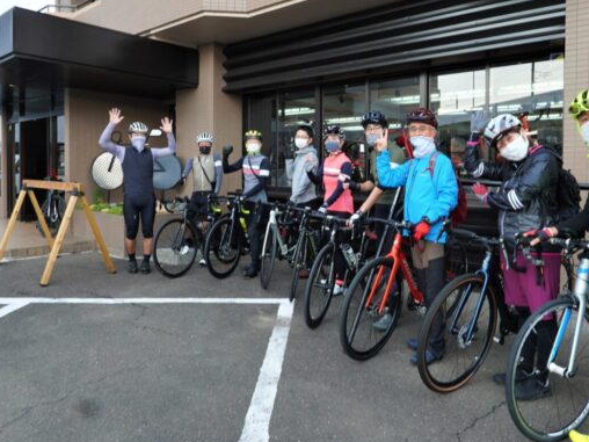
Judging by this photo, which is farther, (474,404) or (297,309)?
(297,309)

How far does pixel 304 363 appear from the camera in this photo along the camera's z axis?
358 cm

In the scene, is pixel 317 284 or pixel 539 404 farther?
pixel 317 284

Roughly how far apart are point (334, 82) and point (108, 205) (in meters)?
4.79

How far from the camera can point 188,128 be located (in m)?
9.17

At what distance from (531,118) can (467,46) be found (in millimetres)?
1257

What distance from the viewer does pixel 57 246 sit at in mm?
6184

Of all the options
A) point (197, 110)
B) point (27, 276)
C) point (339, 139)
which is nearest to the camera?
point (339, 139)

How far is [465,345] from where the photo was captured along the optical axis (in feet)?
10.4

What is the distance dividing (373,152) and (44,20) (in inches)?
211

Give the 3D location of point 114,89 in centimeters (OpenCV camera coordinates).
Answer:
(-365, -269, 943)

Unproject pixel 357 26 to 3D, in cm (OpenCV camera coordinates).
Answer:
(101, -308, 690)

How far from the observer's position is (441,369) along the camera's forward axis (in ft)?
10.6

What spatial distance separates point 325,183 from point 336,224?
3.84ft

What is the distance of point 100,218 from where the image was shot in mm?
8357

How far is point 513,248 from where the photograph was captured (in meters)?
2.94

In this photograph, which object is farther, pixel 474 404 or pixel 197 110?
pixel 197 110

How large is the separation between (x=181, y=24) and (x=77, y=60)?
5.80 ft

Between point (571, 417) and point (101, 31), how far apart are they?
324 inches

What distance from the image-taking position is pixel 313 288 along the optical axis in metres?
4.22

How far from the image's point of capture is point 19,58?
23.0ft

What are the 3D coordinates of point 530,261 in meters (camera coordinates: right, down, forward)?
(1.55, 0.27, 2.84)

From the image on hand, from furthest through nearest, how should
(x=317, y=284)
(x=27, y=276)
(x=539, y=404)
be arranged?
(x=27, y=276) > (x=317, y=284) > (x=539, y=404)
